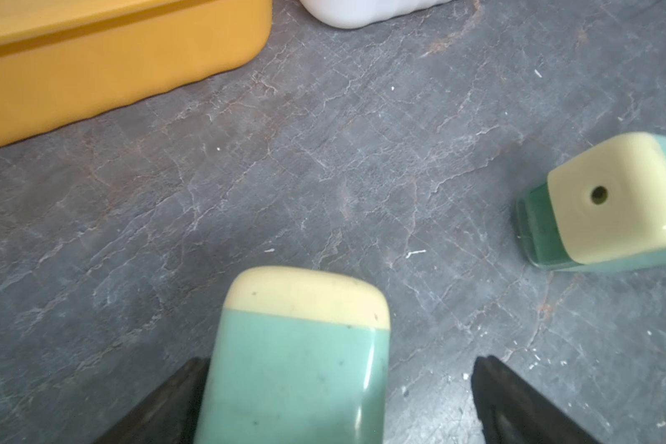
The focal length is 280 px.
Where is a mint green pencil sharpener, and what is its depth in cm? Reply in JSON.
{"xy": [298, 376], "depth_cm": 7.7}
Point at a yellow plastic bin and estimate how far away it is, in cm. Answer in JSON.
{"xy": [73, 36], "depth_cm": 12.0}
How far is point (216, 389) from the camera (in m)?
0.075
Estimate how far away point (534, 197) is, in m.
0.194
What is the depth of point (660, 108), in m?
0.264
